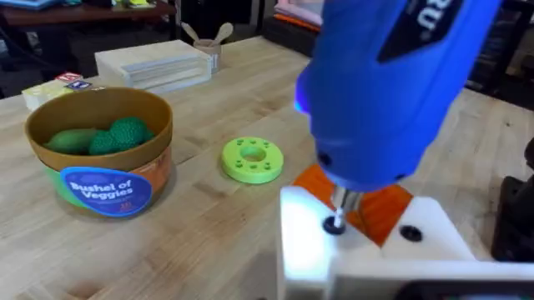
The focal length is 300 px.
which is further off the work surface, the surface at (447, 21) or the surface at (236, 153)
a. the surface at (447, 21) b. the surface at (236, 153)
a
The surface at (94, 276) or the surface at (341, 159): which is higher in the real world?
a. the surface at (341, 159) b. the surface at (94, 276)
a
